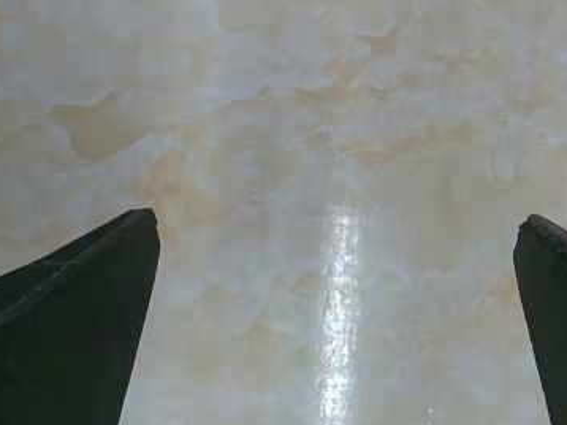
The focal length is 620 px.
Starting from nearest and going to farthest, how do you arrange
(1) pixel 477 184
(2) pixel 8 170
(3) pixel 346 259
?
(2) pixel 8 170 < (3) pixel 346 259 < (1) pixel 477 184

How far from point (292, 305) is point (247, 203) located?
0.054 meters

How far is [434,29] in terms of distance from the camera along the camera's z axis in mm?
325

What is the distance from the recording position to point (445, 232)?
12.95 inches

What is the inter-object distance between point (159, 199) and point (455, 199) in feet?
0.510

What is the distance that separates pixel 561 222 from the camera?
0.350 meters

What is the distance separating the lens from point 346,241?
0.313m

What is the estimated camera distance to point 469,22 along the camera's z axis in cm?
33.2

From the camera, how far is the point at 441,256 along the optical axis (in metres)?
0.328

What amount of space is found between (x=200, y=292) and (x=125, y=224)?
160mm

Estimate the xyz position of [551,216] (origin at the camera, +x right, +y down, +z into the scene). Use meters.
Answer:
(0.155, 0.002, 0.348)

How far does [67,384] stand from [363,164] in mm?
227

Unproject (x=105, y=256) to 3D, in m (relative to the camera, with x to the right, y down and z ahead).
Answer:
(-0.034, 0.008, 0.122)

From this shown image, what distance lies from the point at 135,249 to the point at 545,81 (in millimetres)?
290

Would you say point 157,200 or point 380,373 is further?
point 380,373

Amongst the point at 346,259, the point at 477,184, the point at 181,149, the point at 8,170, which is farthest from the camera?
the point at 477,184

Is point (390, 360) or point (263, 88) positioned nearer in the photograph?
point (263, 88)

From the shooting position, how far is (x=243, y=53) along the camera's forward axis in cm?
29.6

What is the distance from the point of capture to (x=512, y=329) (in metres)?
0.342

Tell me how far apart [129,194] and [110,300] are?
6.43 inches

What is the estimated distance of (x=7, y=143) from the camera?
268 millimetres

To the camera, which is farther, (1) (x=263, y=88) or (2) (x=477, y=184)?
(2) (x=477, y=184)

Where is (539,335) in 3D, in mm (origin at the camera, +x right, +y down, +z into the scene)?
(54, 26, 130)
